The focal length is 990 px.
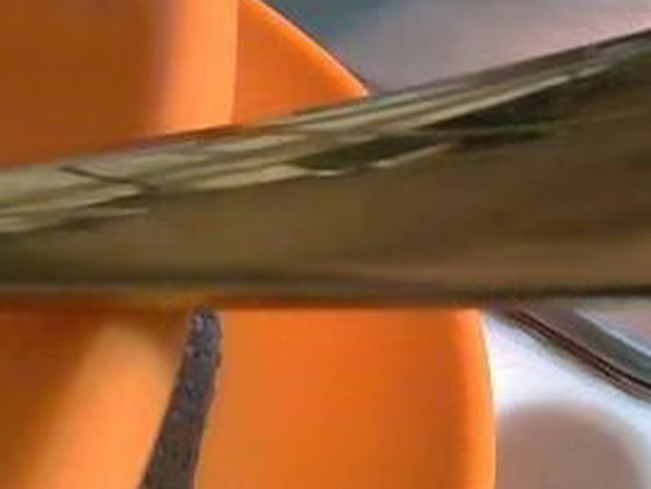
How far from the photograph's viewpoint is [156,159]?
6.7cm

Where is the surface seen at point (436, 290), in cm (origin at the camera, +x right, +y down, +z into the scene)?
(0.7, 0.3, 6.0)

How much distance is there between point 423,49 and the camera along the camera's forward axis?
0.152 metres

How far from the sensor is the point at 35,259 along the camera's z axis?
0.206 feet

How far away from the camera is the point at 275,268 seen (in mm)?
61

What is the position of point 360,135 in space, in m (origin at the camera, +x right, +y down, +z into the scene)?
(0.002, -0.007, 0.067)

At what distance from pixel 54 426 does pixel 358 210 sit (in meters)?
0.023

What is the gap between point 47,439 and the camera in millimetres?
64

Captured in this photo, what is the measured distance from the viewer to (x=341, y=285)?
0.200 ft

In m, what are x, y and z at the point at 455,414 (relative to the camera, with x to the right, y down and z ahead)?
(0.014, 0.018, 0.103)

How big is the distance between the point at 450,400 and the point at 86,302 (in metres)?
0.051

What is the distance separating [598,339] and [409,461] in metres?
0.037

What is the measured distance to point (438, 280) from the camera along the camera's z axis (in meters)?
0.060

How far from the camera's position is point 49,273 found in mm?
62

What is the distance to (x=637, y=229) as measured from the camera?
59 mm
